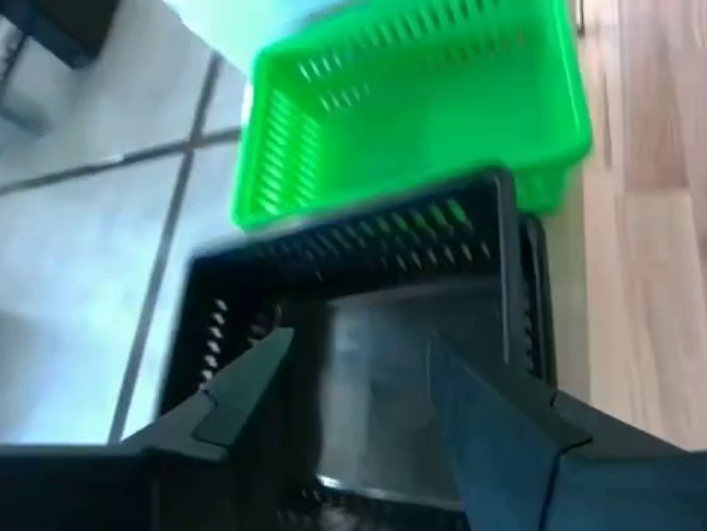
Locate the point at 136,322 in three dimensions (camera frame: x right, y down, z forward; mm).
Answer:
(-864, 225, 1843)

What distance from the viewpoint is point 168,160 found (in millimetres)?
2136

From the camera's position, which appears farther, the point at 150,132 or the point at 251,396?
the point at 150,132

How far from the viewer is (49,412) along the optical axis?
6.208 ft

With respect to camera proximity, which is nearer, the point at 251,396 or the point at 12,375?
the point at 251,396

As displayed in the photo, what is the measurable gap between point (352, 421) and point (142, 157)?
234.8cm

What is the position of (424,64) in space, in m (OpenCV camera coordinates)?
(0.043, -0.121, 0.290)

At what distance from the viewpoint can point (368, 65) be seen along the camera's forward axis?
29.0 centimetres

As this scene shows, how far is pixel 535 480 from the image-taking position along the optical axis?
2.57 inches

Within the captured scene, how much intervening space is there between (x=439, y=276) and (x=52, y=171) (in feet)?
9.795

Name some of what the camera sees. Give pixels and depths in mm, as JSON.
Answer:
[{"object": "black baskets", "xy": [354, 295], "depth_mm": 242}]

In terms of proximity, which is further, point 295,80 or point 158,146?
point 158,146

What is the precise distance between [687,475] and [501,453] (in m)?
0.033

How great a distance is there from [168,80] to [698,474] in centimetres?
270.3

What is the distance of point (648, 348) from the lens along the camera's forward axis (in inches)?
12.41

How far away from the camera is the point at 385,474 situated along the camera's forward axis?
20.6 centimetres

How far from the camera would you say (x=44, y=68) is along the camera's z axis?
3.138 metres

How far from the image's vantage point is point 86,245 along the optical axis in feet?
7.259
